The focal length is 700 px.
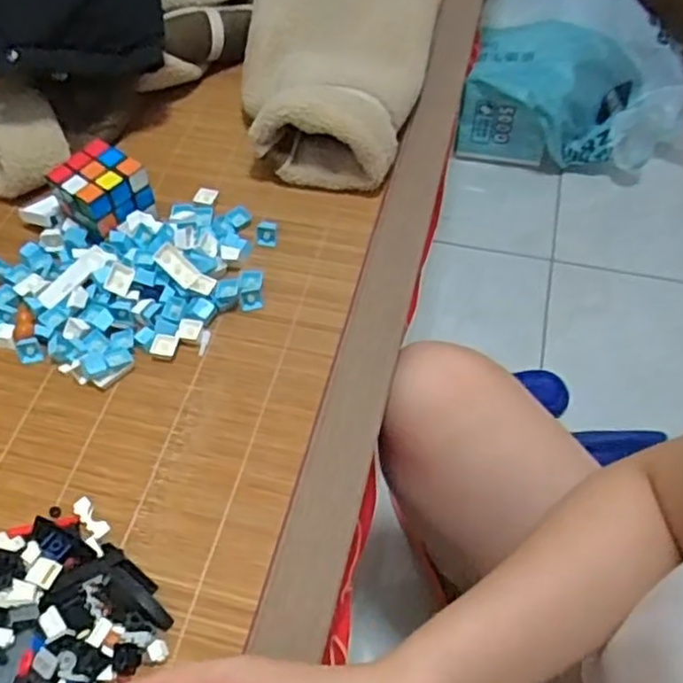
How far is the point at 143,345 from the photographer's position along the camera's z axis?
0.54 metres

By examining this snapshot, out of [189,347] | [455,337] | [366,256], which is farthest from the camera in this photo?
[455,337]

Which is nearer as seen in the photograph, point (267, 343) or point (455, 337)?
point (267, 343)

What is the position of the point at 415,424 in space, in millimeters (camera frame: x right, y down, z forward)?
(56, 64, 537)

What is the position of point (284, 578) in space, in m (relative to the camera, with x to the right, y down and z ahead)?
(-0.036, 0.152, 0.444)

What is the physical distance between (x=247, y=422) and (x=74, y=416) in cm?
13.0

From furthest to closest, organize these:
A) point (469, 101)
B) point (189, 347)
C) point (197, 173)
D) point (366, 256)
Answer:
point (469, 101) > point (197, 173) > point (366, 256) > point (189, 347)

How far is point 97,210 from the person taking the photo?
57.6 centimetres

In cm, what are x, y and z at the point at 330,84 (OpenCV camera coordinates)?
(-1.0, -23.6, 64.7)

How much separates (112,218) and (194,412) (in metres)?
0.19

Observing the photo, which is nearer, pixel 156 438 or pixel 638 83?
pixel 156 438

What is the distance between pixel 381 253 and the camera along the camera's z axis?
2.002ft

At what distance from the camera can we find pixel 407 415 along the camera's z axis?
1.762 feet

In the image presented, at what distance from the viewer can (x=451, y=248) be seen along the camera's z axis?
1.26m

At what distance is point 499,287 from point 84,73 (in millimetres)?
770

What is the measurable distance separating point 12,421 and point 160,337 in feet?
0.41

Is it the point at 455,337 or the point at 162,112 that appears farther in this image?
the point at 455,337

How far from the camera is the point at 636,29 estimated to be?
1387 mm

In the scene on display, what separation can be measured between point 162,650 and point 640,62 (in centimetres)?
141.8

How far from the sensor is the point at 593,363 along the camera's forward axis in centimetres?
108.5

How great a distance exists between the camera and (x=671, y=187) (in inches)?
53.21

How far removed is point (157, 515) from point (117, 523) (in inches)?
1.04

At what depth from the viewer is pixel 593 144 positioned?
1.38 metres
